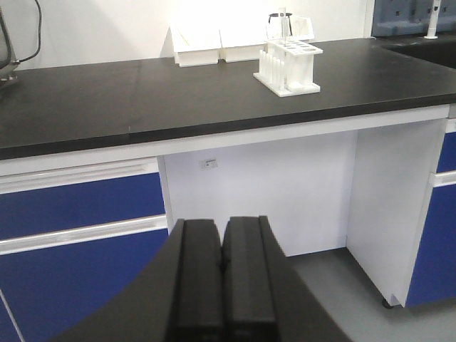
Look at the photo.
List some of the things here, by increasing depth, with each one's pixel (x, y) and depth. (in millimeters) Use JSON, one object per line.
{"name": "blue drawer cabinet", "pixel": [37, 211], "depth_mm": 726}
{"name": "blue drawer cabinet", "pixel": [48, 291], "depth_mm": 808}
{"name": "white plastic rack", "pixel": [286, 68], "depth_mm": 824}
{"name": "blue drawer cabinet", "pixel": [447, 159], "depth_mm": 848}
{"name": "blue drawer cabinet", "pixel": [434, 276], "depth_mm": 1023}
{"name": "white power outlet", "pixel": [210, 163], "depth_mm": 1147}
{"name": "white plastic bin", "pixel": [193, 45], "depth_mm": 1207}

